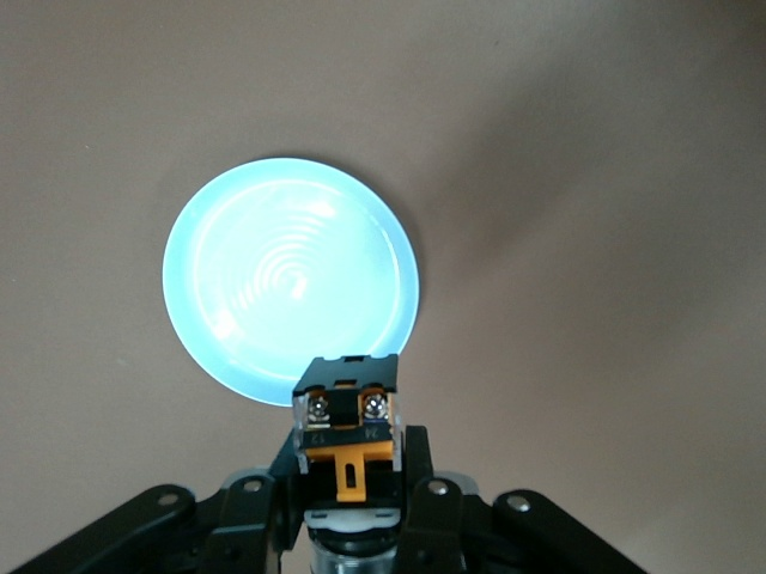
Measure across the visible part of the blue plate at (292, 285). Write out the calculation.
Actual size ≈ 18.4 cm
Opposite edges: (174, 328), (398, 222)
Apparent size = sqrt((398 - 174)^2 + (328 - 222)^2) = 248 px
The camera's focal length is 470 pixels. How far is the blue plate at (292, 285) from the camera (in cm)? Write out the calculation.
Distance from the camera = focal length * actual size / apparent size = 470 * 18.4 / 248 = 34.9 cm
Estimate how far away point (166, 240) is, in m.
0.344
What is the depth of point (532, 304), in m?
0.353
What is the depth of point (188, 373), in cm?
37.2
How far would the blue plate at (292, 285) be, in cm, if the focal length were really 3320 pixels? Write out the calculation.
Distance from the camera = focal length * actual size / apparent size = 3320 * 18.4 / 248 = 246.3 cm
